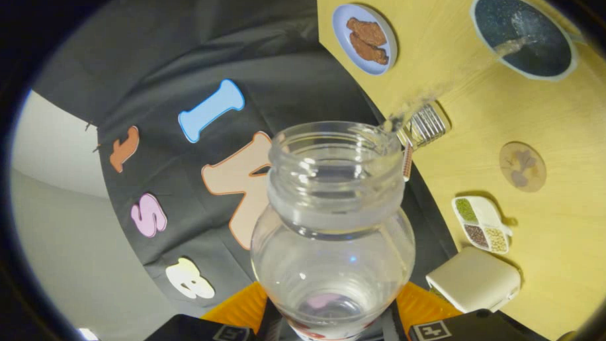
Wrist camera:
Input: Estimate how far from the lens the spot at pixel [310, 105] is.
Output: approx. 69.6 centimetres
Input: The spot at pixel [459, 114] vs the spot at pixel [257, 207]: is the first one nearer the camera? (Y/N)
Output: Y
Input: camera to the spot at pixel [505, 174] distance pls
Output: approx. 24.0 centimetres
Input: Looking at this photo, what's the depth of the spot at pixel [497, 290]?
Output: approx. 21.1 centimetres
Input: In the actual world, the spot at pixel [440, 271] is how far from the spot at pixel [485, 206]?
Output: approx. 20.5 centimetres
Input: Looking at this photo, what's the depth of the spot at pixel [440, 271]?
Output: approx. 37.0 centimetres
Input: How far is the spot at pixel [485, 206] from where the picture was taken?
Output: approx. 30.5 centimetres
